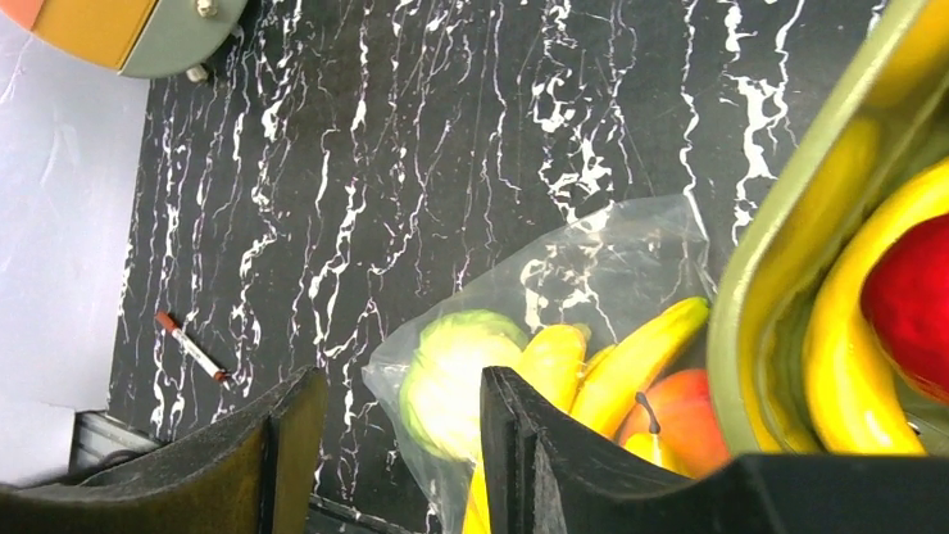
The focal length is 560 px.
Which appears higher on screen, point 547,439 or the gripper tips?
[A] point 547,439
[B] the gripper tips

B

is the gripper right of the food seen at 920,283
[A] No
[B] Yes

A

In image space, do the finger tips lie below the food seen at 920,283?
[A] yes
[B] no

A

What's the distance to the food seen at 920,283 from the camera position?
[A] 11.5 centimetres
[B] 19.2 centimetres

B

